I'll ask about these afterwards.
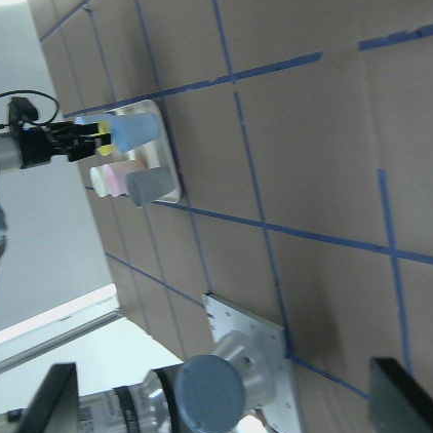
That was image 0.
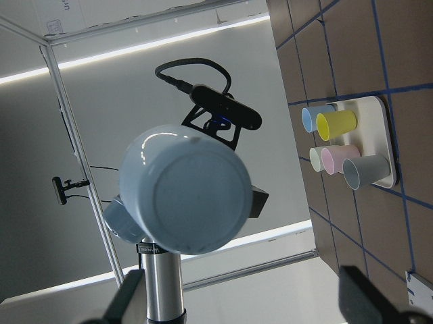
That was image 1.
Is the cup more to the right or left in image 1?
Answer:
right
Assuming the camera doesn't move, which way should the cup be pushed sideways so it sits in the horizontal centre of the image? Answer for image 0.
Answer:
right
